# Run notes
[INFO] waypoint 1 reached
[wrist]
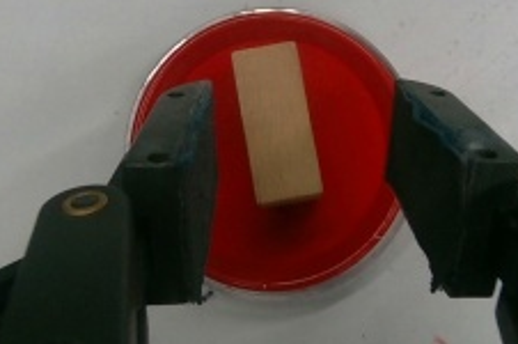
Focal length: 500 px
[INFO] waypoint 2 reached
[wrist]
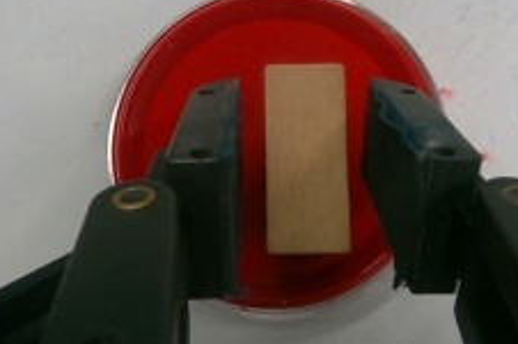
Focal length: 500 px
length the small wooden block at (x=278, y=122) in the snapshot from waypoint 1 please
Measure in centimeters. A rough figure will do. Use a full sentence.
The physical length of the small wooden block at (x=278, y=122) in the snapshot from waypoint 1 comes to roughly 4 cm.
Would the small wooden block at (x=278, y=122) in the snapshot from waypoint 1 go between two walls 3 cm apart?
yes
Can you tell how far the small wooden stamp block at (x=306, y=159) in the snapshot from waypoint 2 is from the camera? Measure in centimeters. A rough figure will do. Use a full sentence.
Measured from the camera, the small wooden stamp block at (x=306, y=159) in the snapshot from waypoint 2 is 10 cm away.
